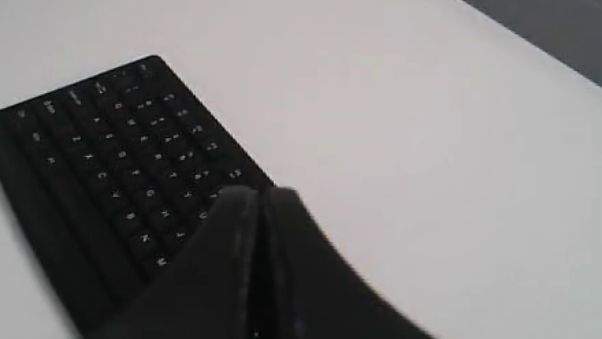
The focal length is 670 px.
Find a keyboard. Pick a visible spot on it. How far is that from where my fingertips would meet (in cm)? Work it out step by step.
Where the fingertips would meet: at (259, 272), depth ≈ 12.0 cm
Keyboard: at (108, 149), depth ≈ 45.0 cm
Ahead = object depth − fingertip depth = 45.0 − 12.0 = 33.0 cm
Right of the fingertips ≈ -9.6 cm
Down from the fingertips ≈ 1.1 cm
Straight-line distance = √(ahead² + right² + down²) = √(33.0² + (-9.6)² + 1.1²) = 34.4 cm
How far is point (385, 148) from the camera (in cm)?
51.2
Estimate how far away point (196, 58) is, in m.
0.566
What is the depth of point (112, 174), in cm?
43.6
